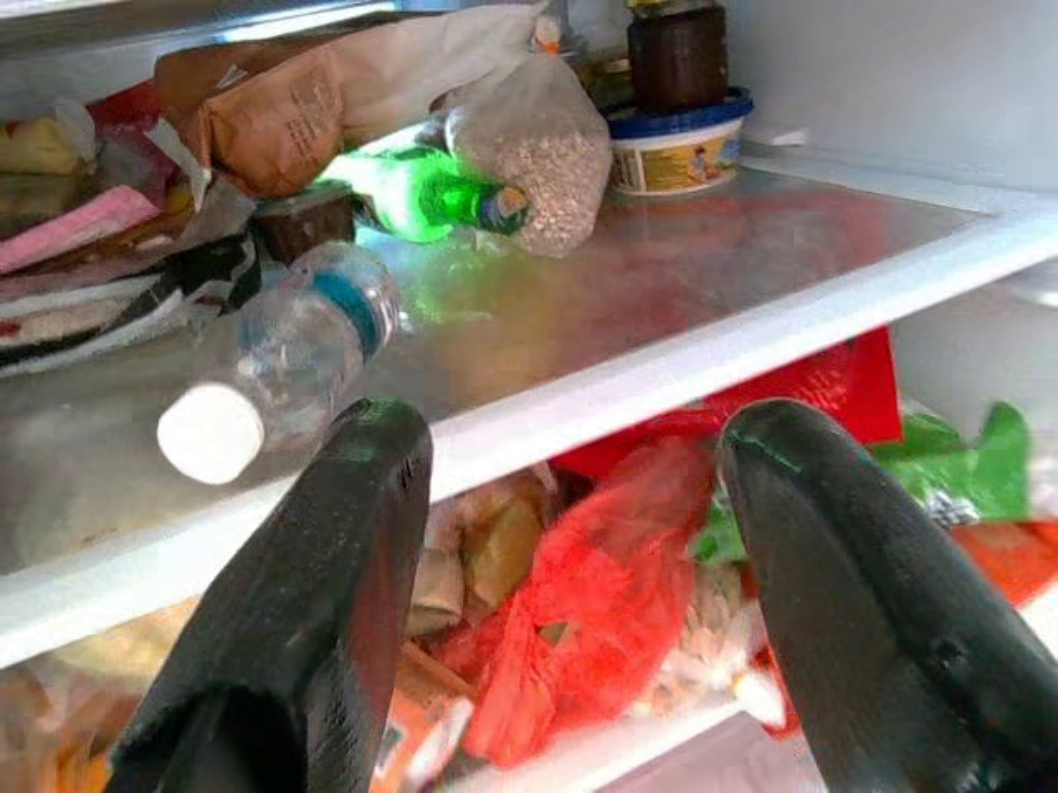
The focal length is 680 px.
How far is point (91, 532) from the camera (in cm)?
27.8
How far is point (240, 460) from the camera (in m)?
0.22
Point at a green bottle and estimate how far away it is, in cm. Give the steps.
Location: (417, 190)
Endpoints: (404, 239), (441, 152)
Apparent size = sqrt((441 - 404)**2 + (239 - 152)**2) = 95 px
True size ~ 6.2 cm
Depth = focal length * true size / apparent size = 680 * 6.2 / 95 = 44.4 cm
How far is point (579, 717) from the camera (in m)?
0.34
